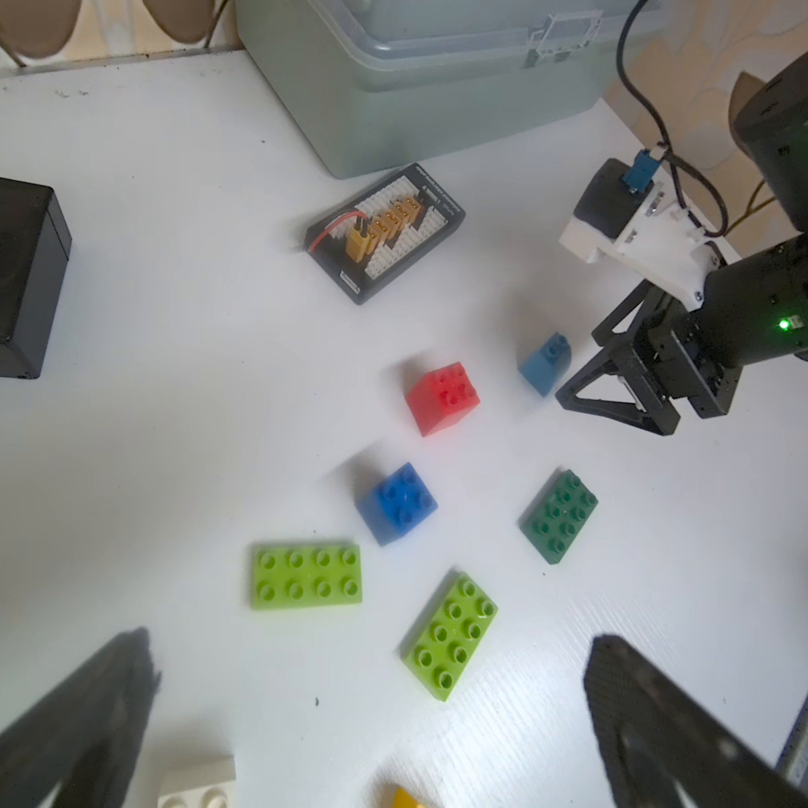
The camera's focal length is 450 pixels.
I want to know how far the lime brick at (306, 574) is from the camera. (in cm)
26.2 cm.

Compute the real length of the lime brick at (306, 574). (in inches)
2.5 in.

